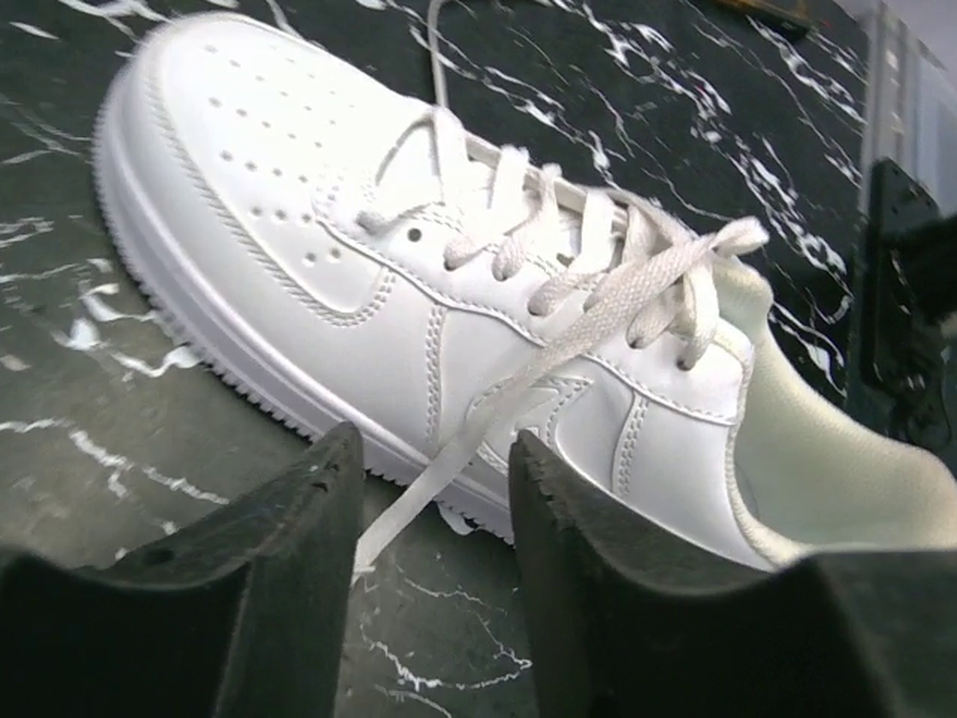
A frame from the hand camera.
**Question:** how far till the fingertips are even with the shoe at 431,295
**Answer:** 0.049 metres

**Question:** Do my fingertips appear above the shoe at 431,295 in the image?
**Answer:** no

